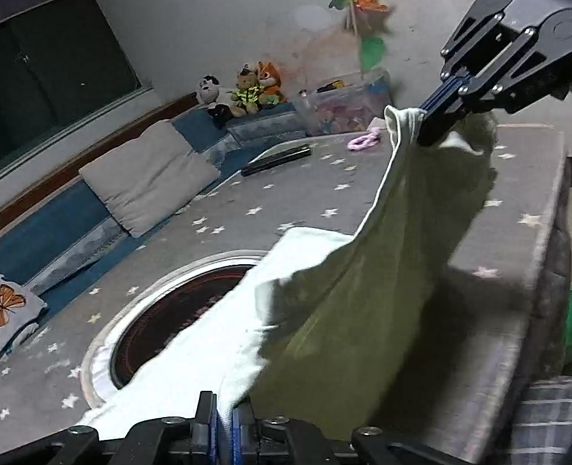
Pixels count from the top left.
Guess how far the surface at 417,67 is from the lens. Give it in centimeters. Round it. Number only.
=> 178
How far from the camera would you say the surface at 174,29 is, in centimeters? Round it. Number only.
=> 250
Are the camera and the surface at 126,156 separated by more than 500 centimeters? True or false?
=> False
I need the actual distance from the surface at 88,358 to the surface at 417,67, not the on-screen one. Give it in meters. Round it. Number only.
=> 1.80
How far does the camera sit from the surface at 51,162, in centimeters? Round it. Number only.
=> 244
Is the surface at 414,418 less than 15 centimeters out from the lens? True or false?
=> False
